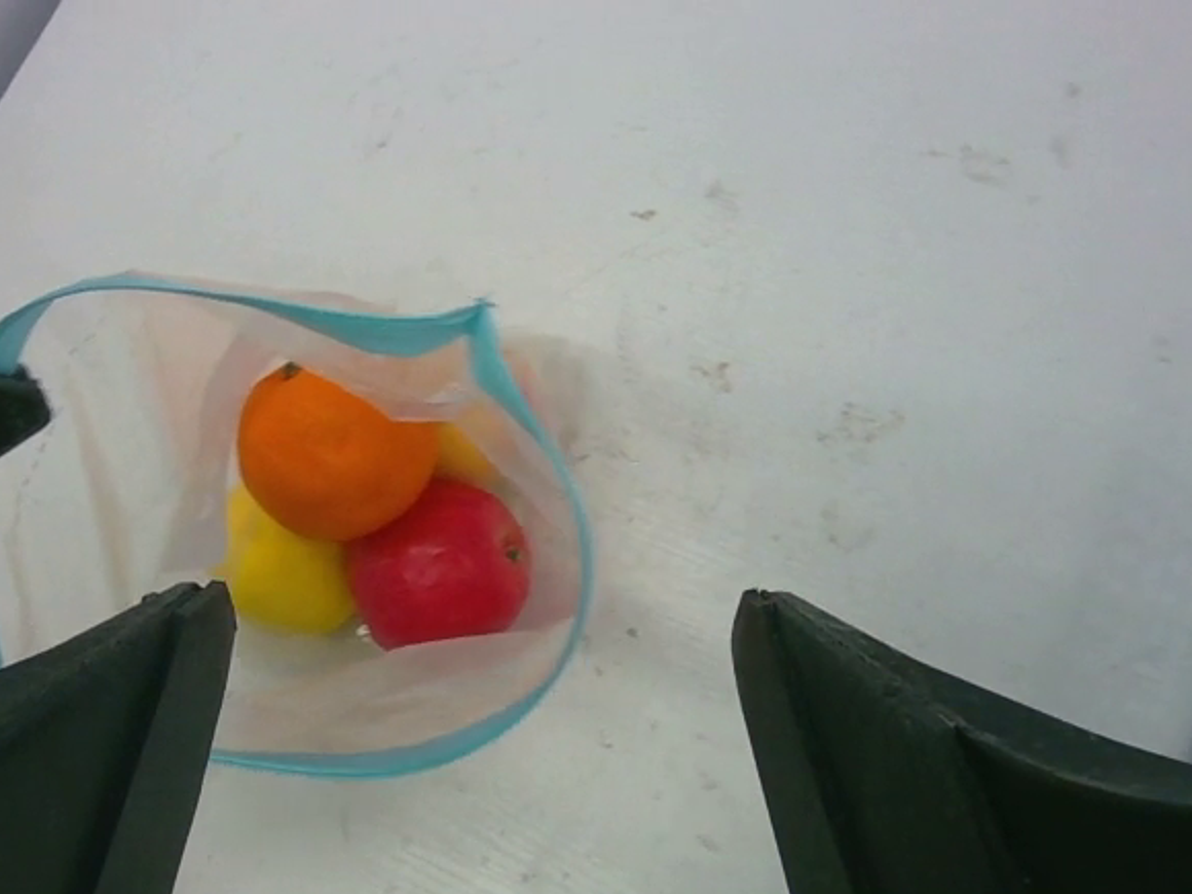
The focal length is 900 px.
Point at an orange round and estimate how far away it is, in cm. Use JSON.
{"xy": [338, 463], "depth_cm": 31.6}
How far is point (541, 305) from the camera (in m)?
0.46
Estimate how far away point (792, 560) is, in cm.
39.1
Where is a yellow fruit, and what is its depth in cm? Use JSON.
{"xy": [282, 570], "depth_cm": 37.7}
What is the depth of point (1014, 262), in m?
0.40
